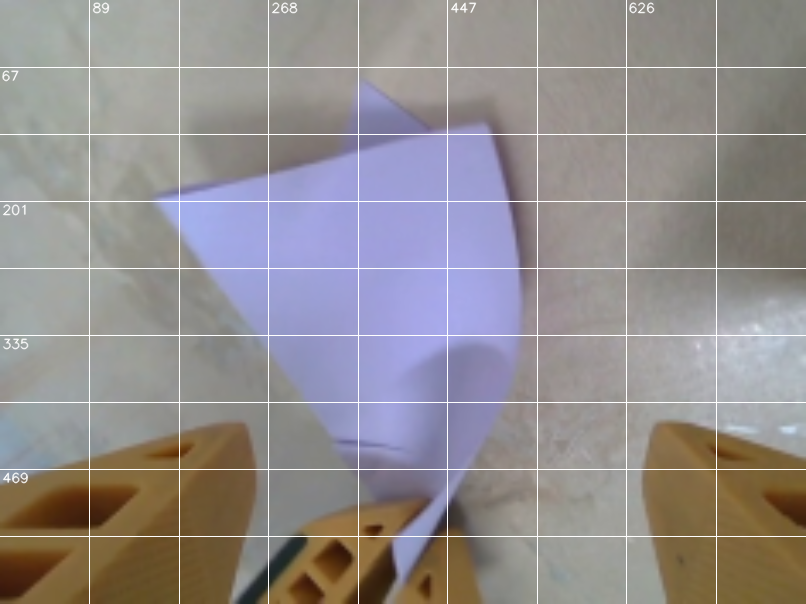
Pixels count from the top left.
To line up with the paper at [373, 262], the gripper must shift left.
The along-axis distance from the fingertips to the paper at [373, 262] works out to 63 mm.
